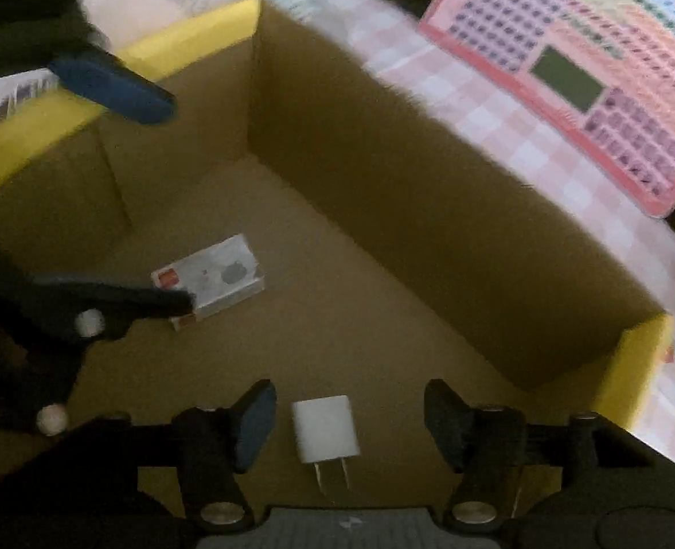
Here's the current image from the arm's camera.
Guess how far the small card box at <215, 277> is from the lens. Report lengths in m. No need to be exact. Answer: Roughly 0.21 m.
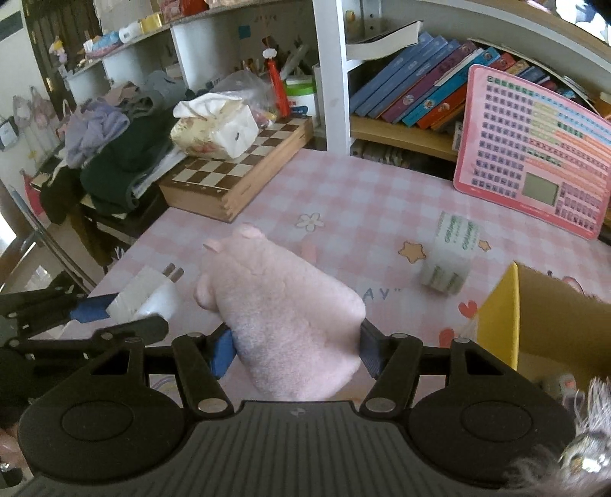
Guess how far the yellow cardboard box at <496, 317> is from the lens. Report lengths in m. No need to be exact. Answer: Roughly 0.17 m.
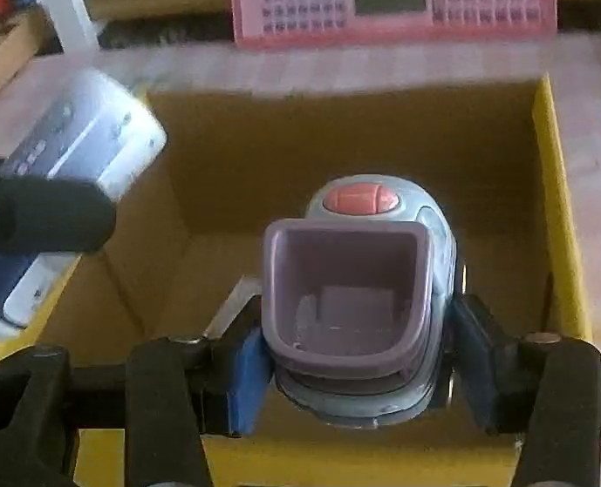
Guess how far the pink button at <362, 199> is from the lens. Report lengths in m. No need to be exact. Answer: Roughly 0.14 m.
